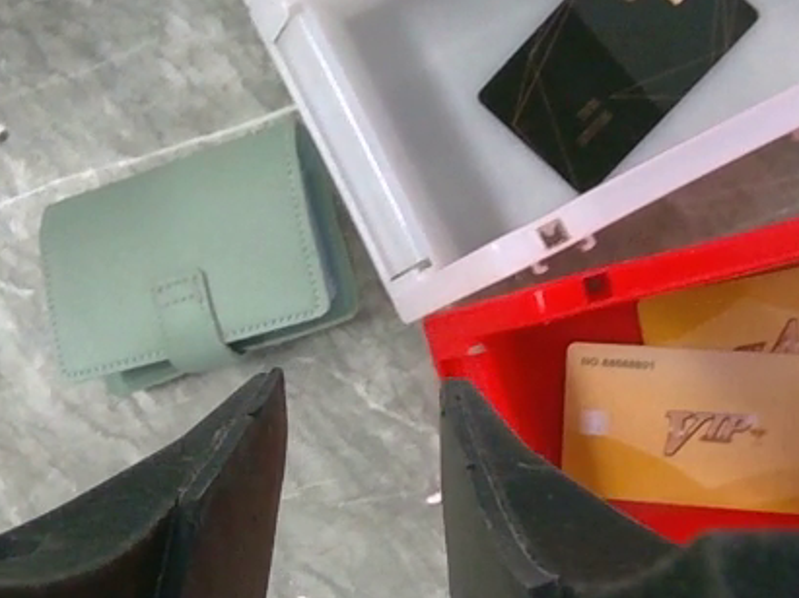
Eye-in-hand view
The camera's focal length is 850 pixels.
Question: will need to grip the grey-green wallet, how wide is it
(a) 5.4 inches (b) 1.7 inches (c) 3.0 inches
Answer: c

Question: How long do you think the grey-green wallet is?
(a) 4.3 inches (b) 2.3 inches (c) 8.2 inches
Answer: a

